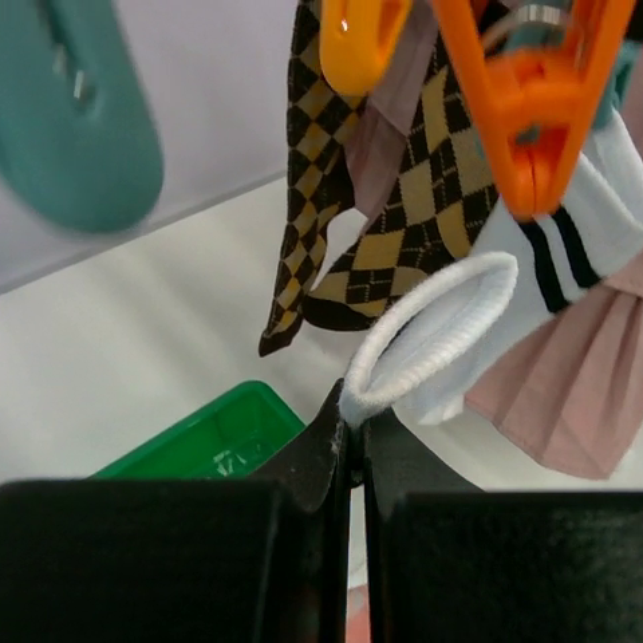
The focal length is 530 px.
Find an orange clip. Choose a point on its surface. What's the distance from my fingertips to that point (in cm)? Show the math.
Where the fingertips would meet: pixel (353, 389), depth ≈ 14.9 cm
Orange clip: pixel (359, 30), depth ≈ 12.0 cm
Ahead = object depth − fingertip depth = 12.0 − 14.9 = -2.9 cm
Right of the fingertips ≈ 0.2 cm
Down from the fingertips ≈ -8.6 cm
Distance = √(ahead² + right² + down²) = √((-2.9)² + 0.2² + (-8.6)²) = 9.1 cm
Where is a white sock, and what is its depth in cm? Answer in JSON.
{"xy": [568, 251], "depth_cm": 20.6}
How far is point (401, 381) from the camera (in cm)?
11.6
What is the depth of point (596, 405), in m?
0.30
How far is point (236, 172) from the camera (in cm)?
73.0
